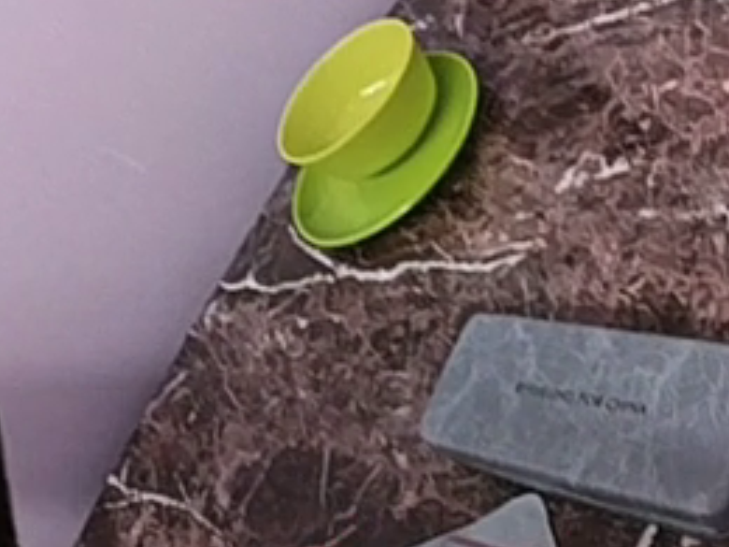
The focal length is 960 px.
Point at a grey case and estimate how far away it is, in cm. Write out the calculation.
Position in the image: (668, 430)
Endpoints: (586, 501), (635, 334)
Size in pixels = sqrt((635 - 586)**2 + (501 - 334)**2) = 174 px
True size ~ 6.8 cm
Depth = focal length * true size / size in pixels = 960 * 6.8 / 174 = 37.5 cm
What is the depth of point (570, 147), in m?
0.511
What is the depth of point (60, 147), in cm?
62.0
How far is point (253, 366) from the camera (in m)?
0.594
